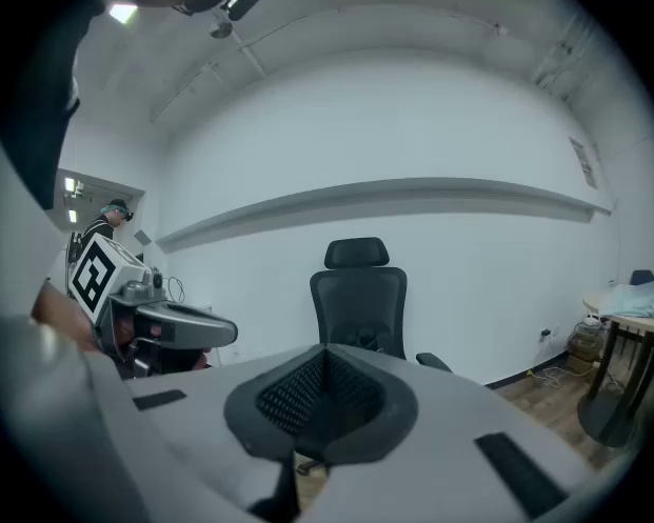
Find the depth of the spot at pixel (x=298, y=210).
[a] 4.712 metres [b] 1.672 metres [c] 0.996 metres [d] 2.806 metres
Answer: c
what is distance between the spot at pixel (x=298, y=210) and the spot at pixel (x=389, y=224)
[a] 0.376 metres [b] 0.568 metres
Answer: b
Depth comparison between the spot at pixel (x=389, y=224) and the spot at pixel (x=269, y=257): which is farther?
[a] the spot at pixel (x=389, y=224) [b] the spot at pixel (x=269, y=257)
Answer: b
